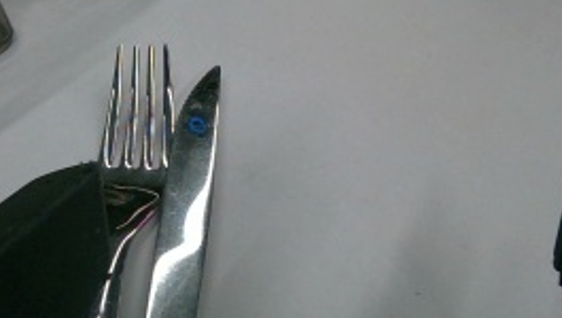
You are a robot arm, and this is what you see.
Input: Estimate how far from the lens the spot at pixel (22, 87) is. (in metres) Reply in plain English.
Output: Its depth is about 0.168 metres.
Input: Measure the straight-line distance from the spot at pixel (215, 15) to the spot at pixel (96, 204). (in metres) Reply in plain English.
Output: approx 0.142 metres
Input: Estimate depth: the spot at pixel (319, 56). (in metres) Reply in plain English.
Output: Close to 0.192 metres.
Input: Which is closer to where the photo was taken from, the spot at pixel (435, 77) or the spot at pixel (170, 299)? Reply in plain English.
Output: Should be the spot at pixel (170, 299).
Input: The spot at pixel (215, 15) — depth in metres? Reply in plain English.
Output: Approximately 0.202 metres.
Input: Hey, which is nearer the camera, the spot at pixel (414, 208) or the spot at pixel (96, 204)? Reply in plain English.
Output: The spot at pixel (96, 204) is in front.
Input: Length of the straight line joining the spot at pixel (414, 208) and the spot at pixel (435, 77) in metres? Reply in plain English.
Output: About 0.067 metres, straight-line.
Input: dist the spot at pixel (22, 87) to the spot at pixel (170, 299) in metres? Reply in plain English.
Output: 0.101 metres or so.
